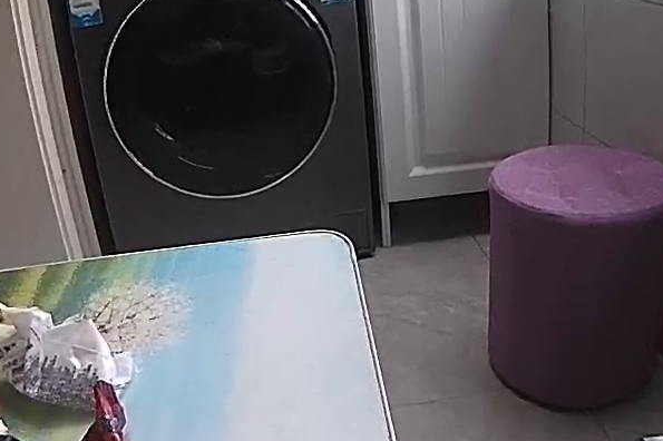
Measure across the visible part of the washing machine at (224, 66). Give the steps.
Actual size ≈ 62.4 cm
Edges: (68, 76), (365, 57)
Apparent size = √((365 - 68)² + (76 - 57)²) = 298 px
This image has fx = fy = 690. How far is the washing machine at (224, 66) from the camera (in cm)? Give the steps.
Distance = focal length · actual size / apparent size = 690 · 62.4 / 298 = 144.5 cm
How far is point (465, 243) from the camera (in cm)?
161.4
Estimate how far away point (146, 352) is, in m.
0.483
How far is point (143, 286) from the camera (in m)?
0.571
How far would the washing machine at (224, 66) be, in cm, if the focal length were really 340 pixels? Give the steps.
Distance = focal length · actual size / apparent size = 340 · 62.4 / 298 = 71.2 cm
